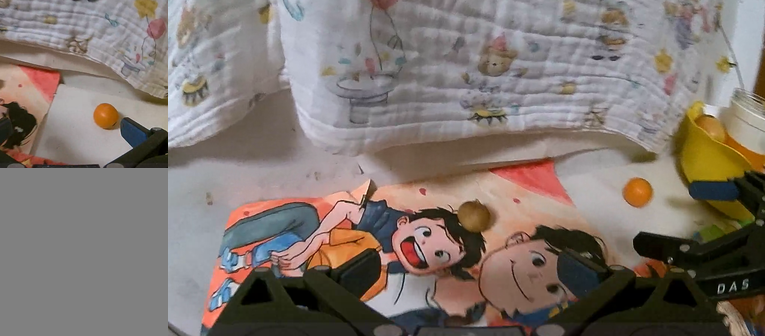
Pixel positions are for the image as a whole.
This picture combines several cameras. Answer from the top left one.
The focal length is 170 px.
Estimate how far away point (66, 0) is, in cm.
20.1
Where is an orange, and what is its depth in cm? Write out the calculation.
Position in the image: (105, 115)
Endpoints: (99, 126), (112, 105)
Span in the image = sqrt((112 - 99)^2 + (126 - 105)^2) = 25 px
Real span: about 3.3 cm
Depth = focal length * real span / span in the image = 170 * 3.3 / 25 = 22.4 cm
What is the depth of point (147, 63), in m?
0.199
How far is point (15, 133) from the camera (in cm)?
19.9
